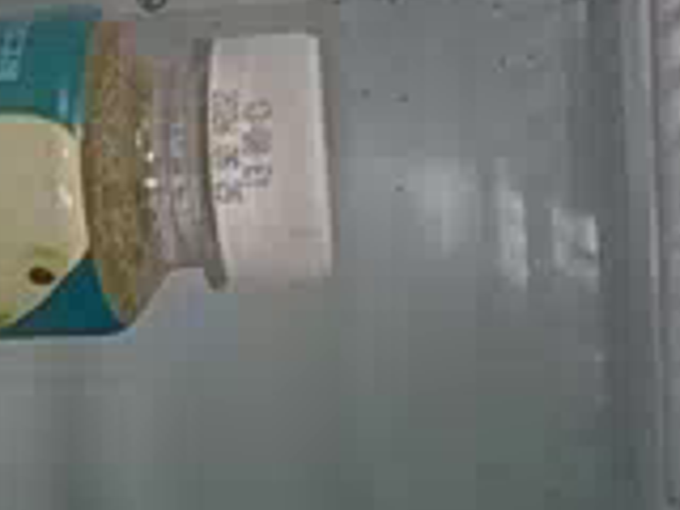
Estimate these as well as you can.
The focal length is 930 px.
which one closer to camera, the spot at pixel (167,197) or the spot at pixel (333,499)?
The spot at pixel (167,197).

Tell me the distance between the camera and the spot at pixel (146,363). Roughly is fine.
31 cm.

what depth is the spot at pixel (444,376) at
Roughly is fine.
31 cm.

